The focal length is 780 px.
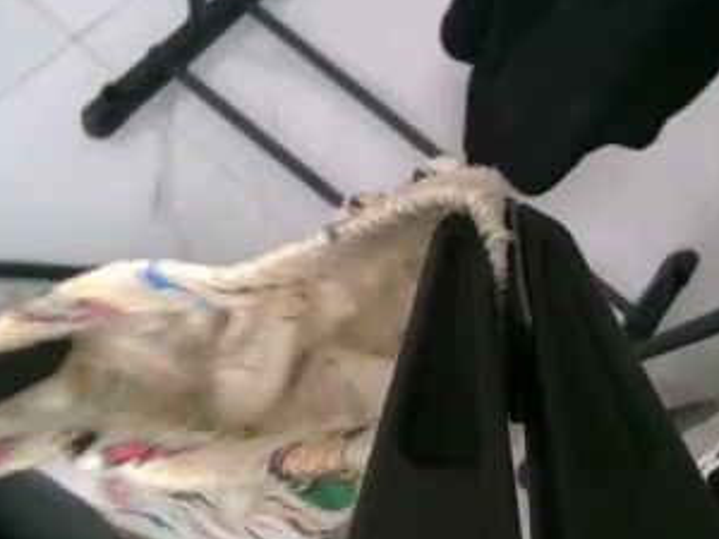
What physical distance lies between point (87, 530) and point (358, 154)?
1.927 feet

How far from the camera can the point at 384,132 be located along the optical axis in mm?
1082

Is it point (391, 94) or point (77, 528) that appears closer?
point (77, 528)

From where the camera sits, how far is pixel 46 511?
673 millimetres

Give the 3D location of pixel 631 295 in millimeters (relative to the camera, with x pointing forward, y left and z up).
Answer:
(1063, -381, -37)

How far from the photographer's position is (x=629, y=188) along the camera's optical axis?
1108mm

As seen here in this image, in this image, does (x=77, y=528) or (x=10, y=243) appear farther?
(x=10, y=243)

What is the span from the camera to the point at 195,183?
1.027 meters

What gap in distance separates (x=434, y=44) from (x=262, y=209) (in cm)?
36.0

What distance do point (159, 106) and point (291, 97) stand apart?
17.3 centimetres

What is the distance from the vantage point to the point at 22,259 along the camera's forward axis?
38.45 inches

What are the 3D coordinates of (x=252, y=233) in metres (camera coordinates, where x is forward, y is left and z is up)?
(1.019, 0.134, 0.047)

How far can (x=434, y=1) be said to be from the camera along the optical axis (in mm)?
1151

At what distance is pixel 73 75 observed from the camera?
104.4 centimetres

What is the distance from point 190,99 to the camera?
105.6 cm

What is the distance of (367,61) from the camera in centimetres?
110.8

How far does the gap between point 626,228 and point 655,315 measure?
13.4cm

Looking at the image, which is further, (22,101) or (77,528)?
(22,101)

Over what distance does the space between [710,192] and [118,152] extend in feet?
2.752

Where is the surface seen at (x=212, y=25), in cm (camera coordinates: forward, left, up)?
(106.1, 19.6, 32.9)
